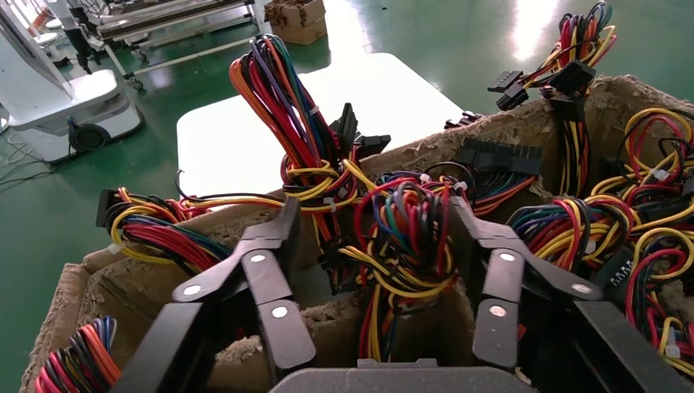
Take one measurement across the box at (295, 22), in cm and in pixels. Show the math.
Real size ≈ 42.4 cm
Opposite edges: (269, 22), (325, 22)
Size in pixels = 325 − 269 = 56 px
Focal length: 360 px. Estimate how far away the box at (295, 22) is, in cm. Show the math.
Depth = focal length × real size / size in pixels = 360 × 42.4 / 56 = 272.6 cm
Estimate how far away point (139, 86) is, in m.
2.54
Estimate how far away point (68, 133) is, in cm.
192.0
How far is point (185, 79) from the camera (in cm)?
256.5
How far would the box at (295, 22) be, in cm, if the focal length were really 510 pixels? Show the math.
Depth = focal length × real size / size in pixels = 510 × 42.4 / 56 = 386.1 cm
